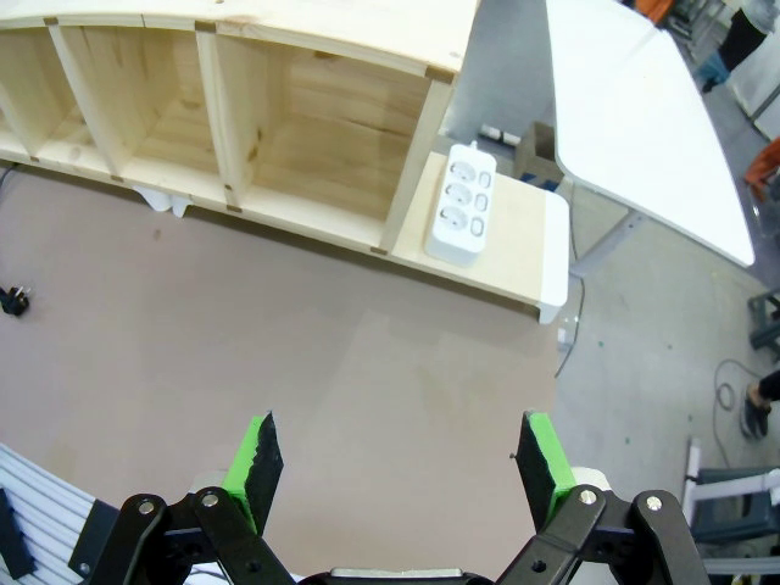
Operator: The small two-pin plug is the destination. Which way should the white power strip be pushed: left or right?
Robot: left
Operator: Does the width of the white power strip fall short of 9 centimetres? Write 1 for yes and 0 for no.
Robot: 1
